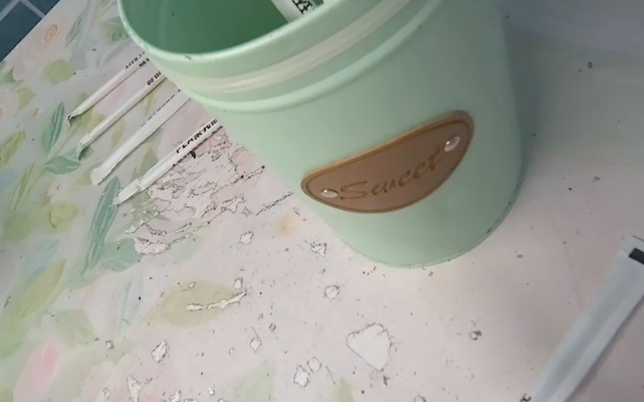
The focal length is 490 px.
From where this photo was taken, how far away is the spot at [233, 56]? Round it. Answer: approx. 11 centimeters
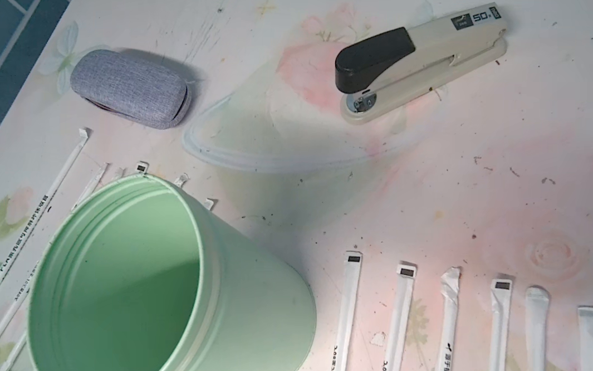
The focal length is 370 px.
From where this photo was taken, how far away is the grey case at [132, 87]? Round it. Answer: approx. 44 centimeters
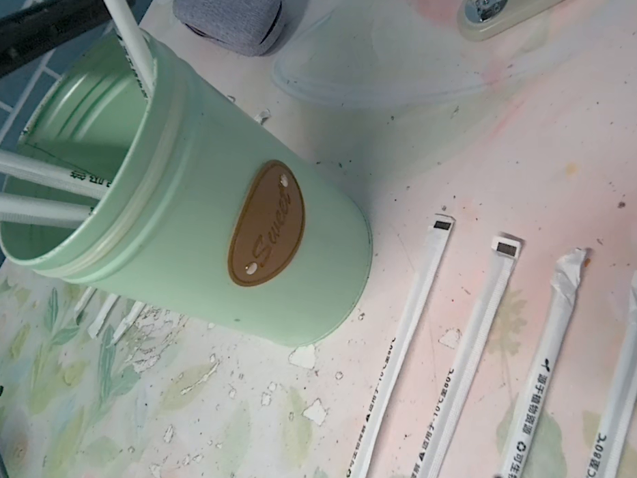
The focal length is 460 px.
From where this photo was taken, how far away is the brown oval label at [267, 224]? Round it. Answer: approx. 22 centimeters
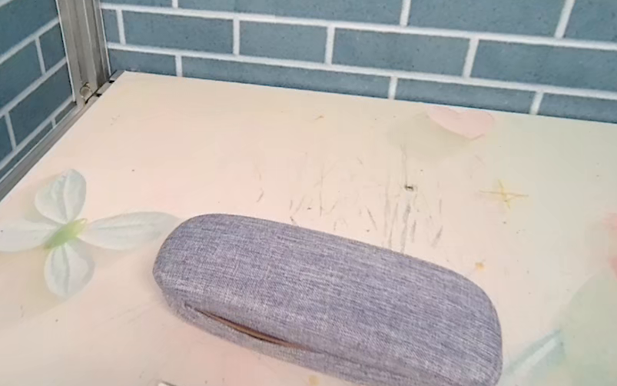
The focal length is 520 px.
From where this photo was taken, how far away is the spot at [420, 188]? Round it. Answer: approx. 37 centimeters
